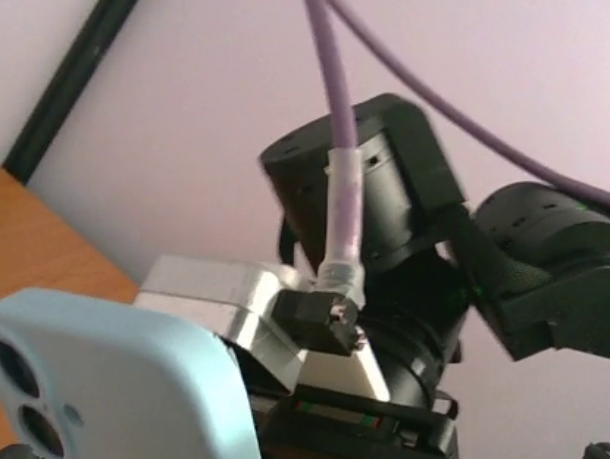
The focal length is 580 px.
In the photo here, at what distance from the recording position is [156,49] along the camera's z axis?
0.738 metres

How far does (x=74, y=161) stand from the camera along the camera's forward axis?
781mm

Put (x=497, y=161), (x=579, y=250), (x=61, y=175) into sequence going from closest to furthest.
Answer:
1. (x=579, y=250)
2. (x=497, y=161)
3. (x=61, y=175)

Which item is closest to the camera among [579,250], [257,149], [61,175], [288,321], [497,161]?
[288,321]

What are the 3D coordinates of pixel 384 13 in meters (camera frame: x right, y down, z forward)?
(0.090, -0.244, 0.672)

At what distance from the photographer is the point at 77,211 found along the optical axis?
2.583 feet

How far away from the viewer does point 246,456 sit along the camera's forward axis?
10.1 cm

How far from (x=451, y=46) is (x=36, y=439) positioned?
0.630 m

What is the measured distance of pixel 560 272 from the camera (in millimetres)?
229

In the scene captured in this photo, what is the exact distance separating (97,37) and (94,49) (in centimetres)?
1.5

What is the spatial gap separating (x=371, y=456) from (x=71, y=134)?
2.378 feet

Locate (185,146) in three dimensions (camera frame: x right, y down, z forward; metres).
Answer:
(-0.152, -0.105, 0.743)

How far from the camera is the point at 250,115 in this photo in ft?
2.363

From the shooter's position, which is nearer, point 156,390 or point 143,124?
point 156,390

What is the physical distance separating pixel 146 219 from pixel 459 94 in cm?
42.3

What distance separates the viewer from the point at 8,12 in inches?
24.03

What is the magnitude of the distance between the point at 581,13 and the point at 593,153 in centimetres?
14.8

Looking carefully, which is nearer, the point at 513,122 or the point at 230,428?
the point at 230,428

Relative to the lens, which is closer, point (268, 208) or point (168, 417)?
point (168, 417)

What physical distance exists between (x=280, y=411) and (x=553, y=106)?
568 mm

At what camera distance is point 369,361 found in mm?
185

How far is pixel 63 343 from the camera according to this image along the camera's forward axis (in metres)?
0.108

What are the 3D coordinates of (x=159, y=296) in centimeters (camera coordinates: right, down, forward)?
(-4.0, 1.8, 15.6)
